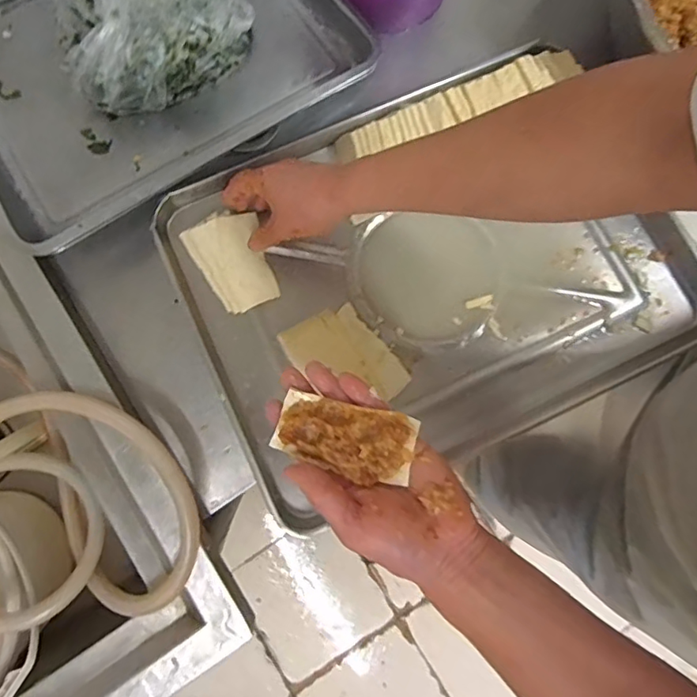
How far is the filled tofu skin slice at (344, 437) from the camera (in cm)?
42.7
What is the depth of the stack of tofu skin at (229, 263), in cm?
62.5
